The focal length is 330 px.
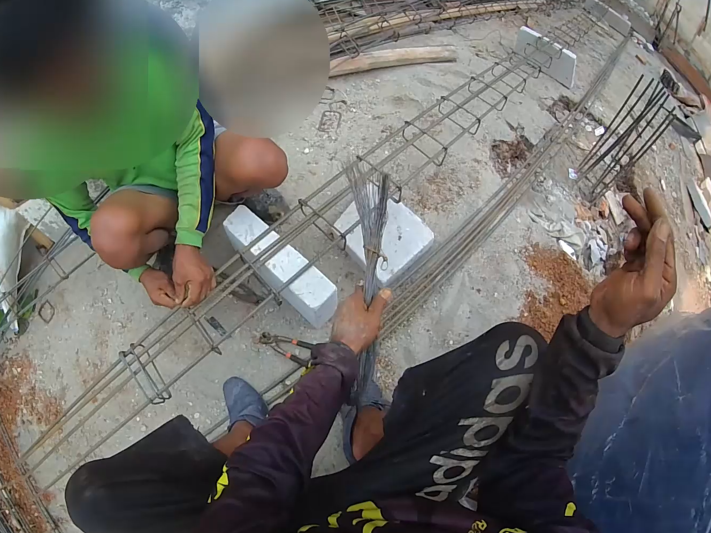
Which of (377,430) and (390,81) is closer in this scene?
(377,430)

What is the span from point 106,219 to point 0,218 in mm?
792

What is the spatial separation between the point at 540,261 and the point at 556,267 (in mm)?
61

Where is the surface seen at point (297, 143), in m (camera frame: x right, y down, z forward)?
(-0.192, -0.433, 1.087)

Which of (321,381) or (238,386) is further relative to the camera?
(238,386)

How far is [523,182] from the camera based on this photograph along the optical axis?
103.1cm

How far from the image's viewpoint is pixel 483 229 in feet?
3.044

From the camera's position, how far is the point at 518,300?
2.602ft

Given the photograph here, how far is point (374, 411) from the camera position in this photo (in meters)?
0.622

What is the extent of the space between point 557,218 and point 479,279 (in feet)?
1.651

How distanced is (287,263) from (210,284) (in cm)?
17.4

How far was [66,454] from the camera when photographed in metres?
0.599

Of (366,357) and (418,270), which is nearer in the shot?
(366,357)

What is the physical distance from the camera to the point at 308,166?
3.460 ft

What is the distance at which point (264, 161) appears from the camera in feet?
1.935

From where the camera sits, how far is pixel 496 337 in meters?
0.374

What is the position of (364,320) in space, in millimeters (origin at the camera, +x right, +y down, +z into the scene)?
(14, 81, 492)

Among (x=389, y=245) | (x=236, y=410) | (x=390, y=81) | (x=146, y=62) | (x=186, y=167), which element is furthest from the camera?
(x=390, y=81)

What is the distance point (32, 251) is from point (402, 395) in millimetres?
1516

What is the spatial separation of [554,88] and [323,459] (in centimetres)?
194.3

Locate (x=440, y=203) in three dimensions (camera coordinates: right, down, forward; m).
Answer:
(0.266, -0.193, 0.987)

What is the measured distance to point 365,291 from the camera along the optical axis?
0.530 meters

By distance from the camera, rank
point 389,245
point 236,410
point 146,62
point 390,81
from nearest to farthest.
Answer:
1. point 146,62
2. point 236,410
3. point 389,245
4. point 390,81
